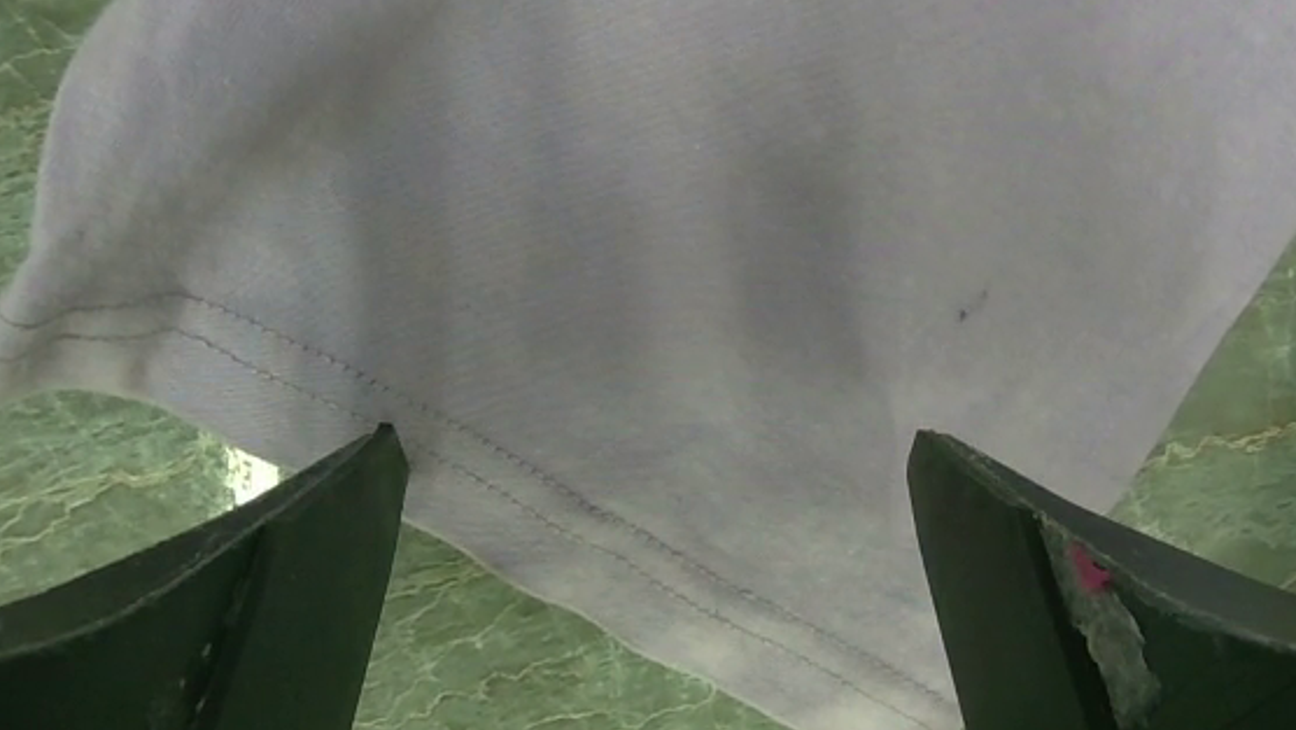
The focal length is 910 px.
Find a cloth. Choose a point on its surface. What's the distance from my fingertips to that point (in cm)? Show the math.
Where the fingertips would meet: pixel (654, 456), depth ≈ 14.9 cm
Cloth: pixel (667, 138), depth ≈ 15.1 cm
Ahead = object depth − fingertip depth = 15.1 − 14.9 = 0.2 cm
Right of the fingertips ≈ 0.2 cm
Down from the fingertips ≈ -5.2 cm
Straight-line distance = √(ahead² + right² + down²) = √(0.2² + 0.2² + (-5.2)²) = 5.2 cm
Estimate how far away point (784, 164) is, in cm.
15.5
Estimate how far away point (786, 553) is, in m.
0.168
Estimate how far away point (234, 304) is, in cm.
14.6
